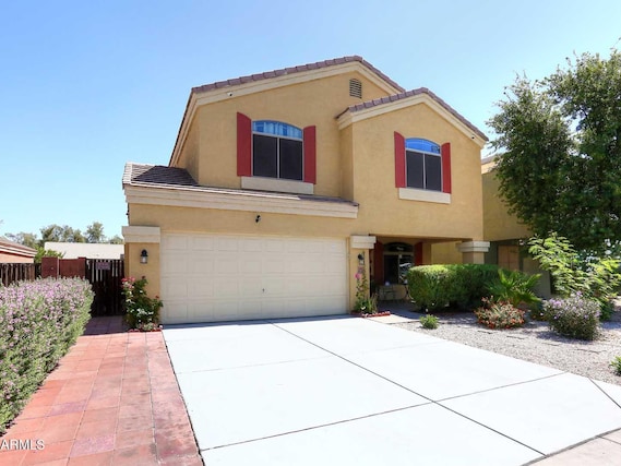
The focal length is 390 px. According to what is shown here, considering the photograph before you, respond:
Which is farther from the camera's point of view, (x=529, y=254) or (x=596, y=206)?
(x=529, y=254)

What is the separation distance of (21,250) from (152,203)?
19714mm

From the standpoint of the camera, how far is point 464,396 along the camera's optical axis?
5.12 meters

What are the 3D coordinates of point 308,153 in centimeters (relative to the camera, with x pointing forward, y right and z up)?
(1320, -8, 273)

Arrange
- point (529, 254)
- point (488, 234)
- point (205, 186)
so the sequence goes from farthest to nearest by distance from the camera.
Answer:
1. point (488, 234)
2. point (529, 254)
3. point (205, 186)

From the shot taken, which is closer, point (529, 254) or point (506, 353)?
point (506, 353)

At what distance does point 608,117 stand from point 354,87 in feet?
31.0

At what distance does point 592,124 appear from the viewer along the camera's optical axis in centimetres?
1476

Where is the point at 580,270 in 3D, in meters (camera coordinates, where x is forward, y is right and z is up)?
(11.45, 8.05, -1.11)

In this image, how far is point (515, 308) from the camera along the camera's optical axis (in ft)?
38.3

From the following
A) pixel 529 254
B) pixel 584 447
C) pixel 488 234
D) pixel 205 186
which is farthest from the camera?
pixel 488 234

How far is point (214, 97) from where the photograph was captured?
1178cm

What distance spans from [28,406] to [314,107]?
37.7ft

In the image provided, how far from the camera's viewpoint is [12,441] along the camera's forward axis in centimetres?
387

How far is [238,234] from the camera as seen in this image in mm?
11146

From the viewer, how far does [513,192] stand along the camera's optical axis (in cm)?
1652

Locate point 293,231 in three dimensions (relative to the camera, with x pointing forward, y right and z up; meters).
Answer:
(11.84, -0.54, 0.04)

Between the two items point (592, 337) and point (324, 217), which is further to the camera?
point (324, 217)

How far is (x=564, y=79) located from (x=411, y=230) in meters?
9.05

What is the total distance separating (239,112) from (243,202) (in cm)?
312

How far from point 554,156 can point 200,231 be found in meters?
14.0

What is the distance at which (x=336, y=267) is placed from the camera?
1268cm

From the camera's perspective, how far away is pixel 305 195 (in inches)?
500
